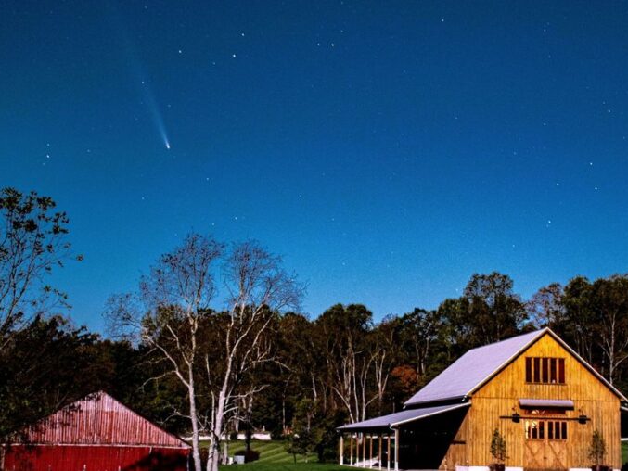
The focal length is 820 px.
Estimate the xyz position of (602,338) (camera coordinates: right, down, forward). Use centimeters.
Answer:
(2780, 998, 7706)

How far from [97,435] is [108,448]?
929 mm

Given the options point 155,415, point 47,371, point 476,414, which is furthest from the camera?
point 155,415

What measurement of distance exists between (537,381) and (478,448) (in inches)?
186

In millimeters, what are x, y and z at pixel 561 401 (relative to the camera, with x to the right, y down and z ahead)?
(12501, 8415, 40505)

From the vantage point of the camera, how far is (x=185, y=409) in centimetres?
7455

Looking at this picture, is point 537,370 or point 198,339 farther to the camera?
point 198,339

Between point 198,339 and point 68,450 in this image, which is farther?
point 198,339

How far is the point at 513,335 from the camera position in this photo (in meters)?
78.1

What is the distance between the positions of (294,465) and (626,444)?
22.7 m

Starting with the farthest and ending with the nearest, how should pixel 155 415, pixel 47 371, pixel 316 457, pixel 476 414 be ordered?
pixel 155 415, pixel 316 457, pixel 47 371, pixel 476 414

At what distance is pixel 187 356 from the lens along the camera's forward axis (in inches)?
1685

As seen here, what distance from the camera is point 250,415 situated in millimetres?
77100

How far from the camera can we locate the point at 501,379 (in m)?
41.0

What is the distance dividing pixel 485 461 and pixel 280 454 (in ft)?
98.6

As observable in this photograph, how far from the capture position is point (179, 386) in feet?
242

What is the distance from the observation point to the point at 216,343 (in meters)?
65.1

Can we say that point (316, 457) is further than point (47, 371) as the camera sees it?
Yes

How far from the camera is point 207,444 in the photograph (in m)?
77.5

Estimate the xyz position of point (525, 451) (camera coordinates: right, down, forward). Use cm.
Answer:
(1056, 1078, 4017)

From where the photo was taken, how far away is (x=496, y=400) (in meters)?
40.7

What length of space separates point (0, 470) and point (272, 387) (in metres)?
40.5

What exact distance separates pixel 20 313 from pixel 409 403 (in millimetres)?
24930
